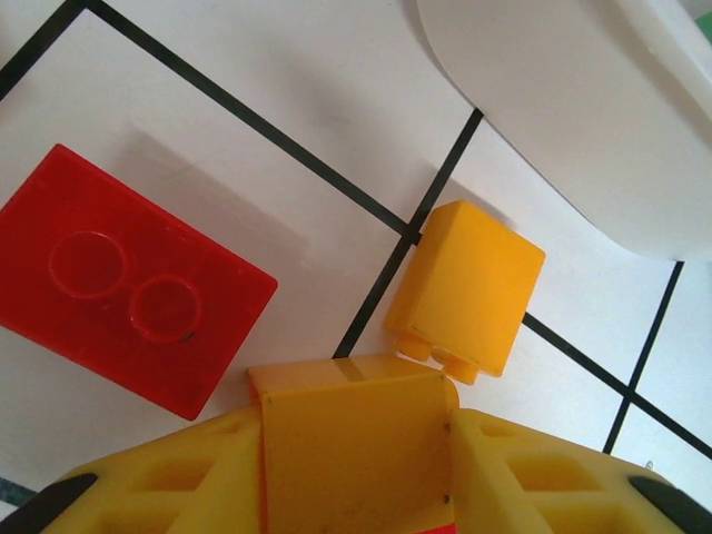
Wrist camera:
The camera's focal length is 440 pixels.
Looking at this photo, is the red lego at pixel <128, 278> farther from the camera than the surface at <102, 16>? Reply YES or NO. NO
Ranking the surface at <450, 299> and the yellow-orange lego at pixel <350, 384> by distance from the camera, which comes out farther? The surface at <450, 299>
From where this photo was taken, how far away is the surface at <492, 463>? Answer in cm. 7 centimeters
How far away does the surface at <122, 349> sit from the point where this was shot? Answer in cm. 8 centimeters
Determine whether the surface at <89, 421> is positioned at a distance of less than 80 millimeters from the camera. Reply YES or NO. NO
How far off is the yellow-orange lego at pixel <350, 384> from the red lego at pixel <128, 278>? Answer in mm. 47 millimeters
